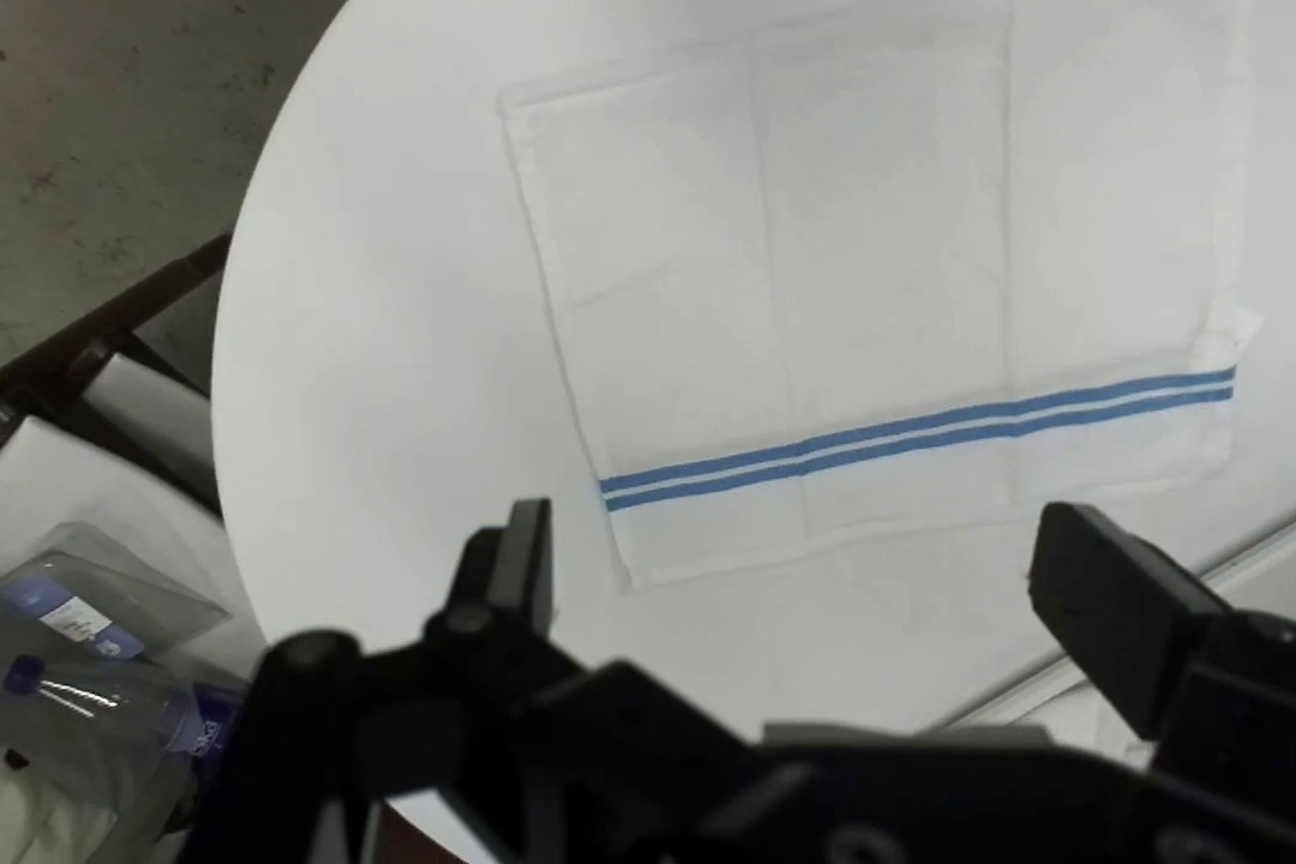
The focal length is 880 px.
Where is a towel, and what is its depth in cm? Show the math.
Location: (887, 205)
Opposite edges: (555, 333), (1239, 202)
Size in pixels = sqrt((1239 - 555)^2 + (333 - 202)^2) = 696 px
True size ≈ 41.2 cm
Distance from the camera = focal length * true size / size in pixels = 880 * 41.2 / 696 = 52.1 cm
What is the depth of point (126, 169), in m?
1.214
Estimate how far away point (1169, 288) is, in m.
0.538
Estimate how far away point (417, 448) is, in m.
0.570
